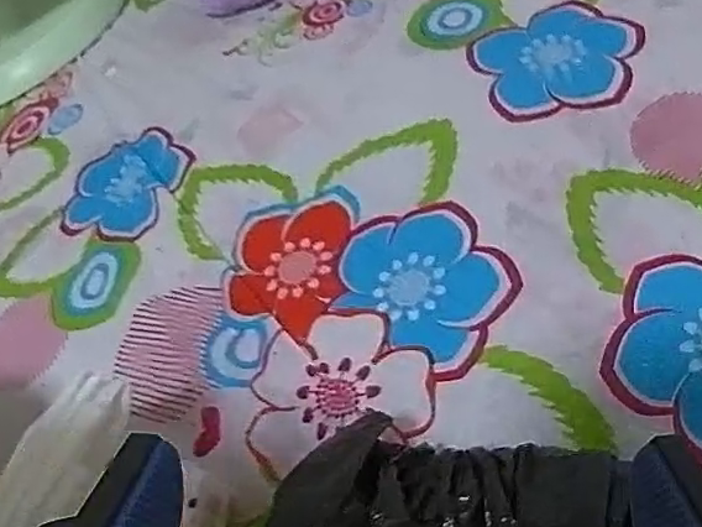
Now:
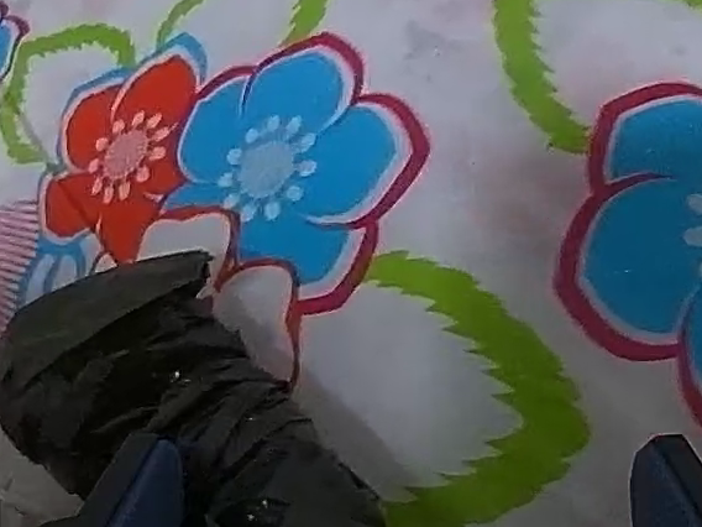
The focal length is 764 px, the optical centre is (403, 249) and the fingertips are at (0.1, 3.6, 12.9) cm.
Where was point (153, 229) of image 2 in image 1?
[323, 320]
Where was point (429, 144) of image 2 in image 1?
[522, 281]
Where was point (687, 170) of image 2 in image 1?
[685, 307]
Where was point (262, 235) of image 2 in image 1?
[407, 330]
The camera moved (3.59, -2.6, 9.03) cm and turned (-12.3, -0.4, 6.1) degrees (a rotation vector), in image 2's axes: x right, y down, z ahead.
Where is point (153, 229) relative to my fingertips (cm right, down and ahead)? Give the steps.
Match in image 1: (323, 320)
Lens distortion: small
With the camera's turn undone = (323, 320) rotated by (12.3, 0.4, -6.1) degrees = (327, 164)
Disparity in x = 327 − 153 = 174 px
Pixels from centre = 327 − 403 = -76 px
Depth = (focal length × move right − pixels from centre × move ahead) / disparity = (764 × 3.59 − (-76) × 9.03) / 174 = (2742.76 − (-686.28)) / 174 = 3429.04 / 174 = 19.7 cm
Right of the camera ≈ -6.7 cm
Down from the camera ≈ -0.5 cm
From the fingertips = (right, down, depth) − fingertips = (-6.7, -0.5, 19.7) − (0.1, 3.6, 12.9) = (-6.8, -4.1, 6.8) cm
Between the fingers? no
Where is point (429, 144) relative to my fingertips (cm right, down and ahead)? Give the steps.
Match in image 1: (522, 281)
Lens distortion: small
With the camera's turn undone = (522, 281) rotated by (12.3, 0.4, -6.1) degrees = (523, 102)
Disparity in x = 523 − 429 = 94 px
Pixels from centre = 523 − 403 = 120 px
Depth = (focal length × move right − pixels from centre × move ahead) / disparity = (764 × 3.59 − 120 × 9.03) / 94 = (2742.76 − 1083.6) / 94 = 1659.16 / 94 = 17.7 cm
Right of the camera = (x − centre x) × depth / focal length = (429 − 403) × 17.7 / 764 = 0.6 cm
Down from the camera = (y − centre y) × depth / focal length = (144 − 249) × 17.7 / 764 = -2.4 cm
From the fingertips = (right, down, depth) − fingertips = (0.6, -2.4, 17.7) − (0.1, 3.6, 12.9) = (0.5, -6.0, 4.8) cm
Between the fingers? no
